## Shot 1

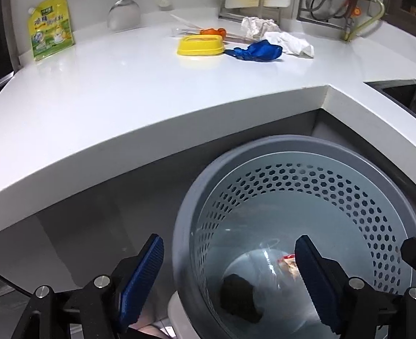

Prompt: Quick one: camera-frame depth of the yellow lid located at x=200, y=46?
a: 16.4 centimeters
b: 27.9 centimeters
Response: b

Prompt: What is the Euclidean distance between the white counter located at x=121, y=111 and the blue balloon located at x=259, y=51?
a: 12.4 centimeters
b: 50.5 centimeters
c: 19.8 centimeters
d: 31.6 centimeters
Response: c

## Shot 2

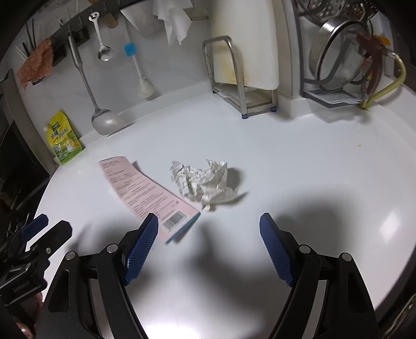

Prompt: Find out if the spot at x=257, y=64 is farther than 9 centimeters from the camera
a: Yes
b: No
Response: a

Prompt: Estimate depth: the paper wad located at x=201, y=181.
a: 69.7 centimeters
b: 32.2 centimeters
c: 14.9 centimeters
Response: c

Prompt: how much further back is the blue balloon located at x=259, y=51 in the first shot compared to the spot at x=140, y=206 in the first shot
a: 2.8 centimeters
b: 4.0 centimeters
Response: b

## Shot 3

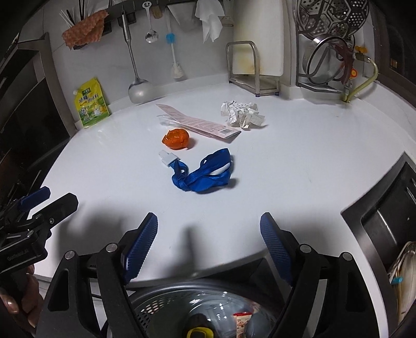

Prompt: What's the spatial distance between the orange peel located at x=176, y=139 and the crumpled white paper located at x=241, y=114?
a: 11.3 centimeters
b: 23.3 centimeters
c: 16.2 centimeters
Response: a

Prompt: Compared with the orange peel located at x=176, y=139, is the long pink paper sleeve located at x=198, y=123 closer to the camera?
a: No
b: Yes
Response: a

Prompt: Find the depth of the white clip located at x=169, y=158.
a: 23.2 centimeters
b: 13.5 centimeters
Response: a

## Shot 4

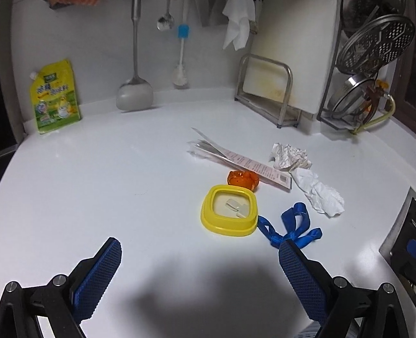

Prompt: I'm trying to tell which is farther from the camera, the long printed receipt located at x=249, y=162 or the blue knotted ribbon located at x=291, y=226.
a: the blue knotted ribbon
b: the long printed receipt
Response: b

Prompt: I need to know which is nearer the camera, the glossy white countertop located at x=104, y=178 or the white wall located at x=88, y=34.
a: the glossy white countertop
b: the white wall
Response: a

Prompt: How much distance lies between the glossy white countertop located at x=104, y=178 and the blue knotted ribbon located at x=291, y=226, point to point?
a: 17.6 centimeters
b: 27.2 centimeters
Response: b

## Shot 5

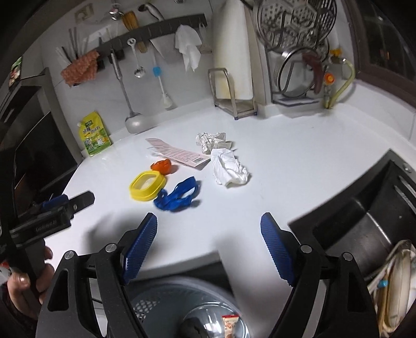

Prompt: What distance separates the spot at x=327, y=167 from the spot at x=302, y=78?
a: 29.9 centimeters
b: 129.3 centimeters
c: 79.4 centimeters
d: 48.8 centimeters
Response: a

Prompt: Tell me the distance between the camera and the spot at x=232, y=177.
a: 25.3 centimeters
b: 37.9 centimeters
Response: a

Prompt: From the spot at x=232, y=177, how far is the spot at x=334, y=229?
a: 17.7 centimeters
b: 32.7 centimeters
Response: a

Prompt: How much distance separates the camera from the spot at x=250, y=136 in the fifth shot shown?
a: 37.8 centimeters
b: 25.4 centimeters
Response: a

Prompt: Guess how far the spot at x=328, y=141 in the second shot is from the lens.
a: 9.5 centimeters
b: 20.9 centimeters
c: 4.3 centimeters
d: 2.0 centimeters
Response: b

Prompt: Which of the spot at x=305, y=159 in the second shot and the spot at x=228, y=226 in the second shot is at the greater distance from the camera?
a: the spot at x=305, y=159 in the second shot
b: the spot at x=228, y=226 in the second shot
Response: a

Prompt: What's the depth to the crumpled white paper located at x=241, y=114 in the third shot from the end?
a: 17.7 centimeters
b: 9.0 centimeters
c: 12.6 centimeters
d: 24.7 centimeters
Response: d

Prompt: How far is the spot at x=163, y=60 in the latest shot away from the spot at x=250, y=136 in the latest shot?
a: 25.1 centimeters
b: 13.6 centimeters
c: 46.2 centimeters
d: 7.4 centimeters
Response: c

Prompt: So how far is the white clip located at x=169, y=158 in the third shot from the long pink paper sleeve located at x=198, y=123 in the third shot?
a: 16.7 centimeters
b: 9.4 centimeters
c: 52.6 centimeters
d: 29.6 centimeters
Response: b

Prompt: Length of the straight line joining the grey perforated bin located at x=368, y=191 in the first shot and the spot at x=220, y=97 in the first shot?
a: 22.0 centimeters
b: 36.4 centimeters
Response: a

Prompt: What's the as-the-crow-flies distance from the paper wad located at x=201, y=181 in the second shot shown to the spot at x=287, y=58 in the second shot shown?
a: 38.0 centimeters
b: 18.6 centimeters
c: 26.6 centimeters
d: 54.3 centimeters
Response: c

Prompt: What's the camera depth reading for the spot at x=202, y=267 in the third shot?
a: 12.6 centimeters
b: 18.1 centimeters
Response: a

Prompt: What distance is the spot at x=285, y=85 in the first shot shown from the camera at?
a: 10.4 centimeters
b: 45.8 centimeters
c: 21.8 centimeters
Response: c

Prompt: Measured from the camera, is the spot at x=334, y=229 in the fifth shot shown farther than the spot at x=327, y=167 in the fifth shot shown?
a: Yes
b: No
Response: b

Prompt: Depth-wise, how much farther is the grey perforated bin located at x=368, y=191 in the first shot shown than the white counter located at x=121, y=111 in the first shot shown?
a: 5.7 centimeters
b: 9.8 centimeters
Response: a

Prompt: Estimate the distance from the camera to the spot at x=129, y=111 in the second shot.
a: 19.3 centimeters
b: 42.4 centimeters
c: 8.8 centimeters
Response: b

